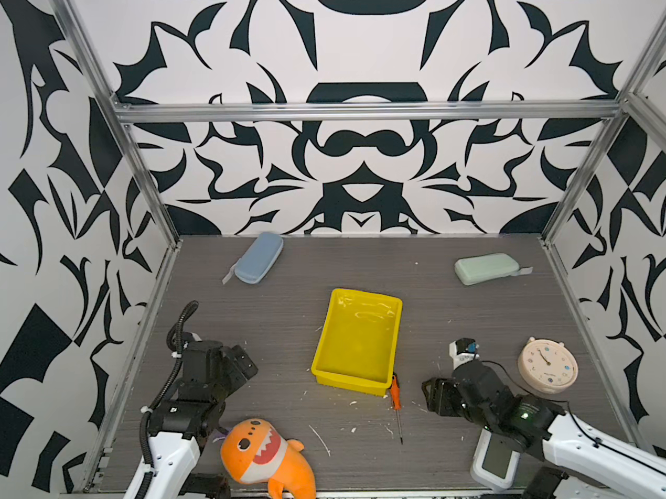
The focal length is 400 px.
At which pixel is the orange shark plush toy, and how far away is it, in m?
(253, 453), 0.746 m
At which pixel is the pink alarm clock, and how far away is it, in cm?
(548, 366), 93.0 cm
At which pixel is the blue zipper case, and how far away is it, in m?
(254, 263), 1.139 m
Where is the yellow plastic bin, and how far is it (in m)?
(356, 351), 0.979 m
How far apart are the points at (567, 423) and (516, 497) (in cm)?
30.6
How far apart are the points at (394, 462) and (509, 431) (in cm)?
31.3
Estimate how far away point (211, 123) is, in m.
0.992
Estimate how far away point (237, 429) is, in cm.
78.0
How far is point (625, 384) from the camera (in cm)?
95.2
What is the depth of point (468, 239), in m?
1.270
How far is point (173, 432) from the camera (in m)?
0.546
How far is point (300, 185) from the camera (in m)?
1.142
